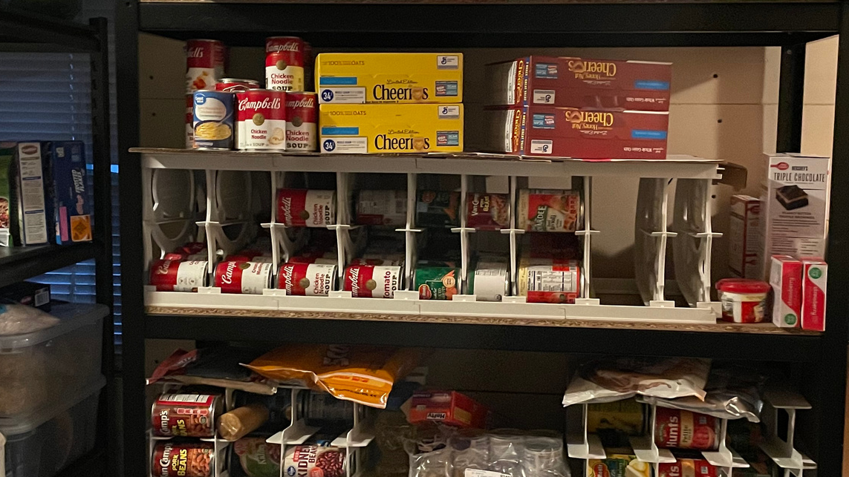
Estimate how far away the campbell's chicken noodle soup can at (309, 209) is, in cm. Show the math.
Endpoints: (276, 207), (335, 208)
Physical size ≈ 13.6 cm
Apparent size = √((335 − 276)² + (208 − 207)²) = 59 px
Focal length ≈ 1020 px
Distance = focal length × physical size / apparent size = 1020 × 13.6 / 59 = 235.1 cm
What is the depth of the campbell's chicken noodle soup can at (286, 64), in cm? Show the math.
Endpoints: (288, 36), (289, 92)
Physical size ≈ 12.2 cm
Apparent size = √((289 − 288)² + (92 − 36)²) = 56 px
Distance = focal length × physical size / apparent size = 1020 × 12.2 / 56 = 222.2 cm
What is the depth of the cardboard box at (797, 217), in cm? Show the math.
Endpoints: (799, 154), (794, 259)
Physical size ≈ 22.5 cm
Apparent size = √((799 − 794)² + (259 − 154)²) = 105 px
Distance = focal length × physical size / apparent size = 1020 × 22.5 / 105 = 218.6 cm
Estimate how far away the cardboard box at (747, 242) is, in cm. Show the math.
Endpoints: (746, 195), (746, 278)
Physical size ≈ 19.3 cm
Apparent size = 278 − 195 = 83 px
Distance = focal length × physical size / apparent size = 1020 × 19.3 / 83 = 237.2 cm
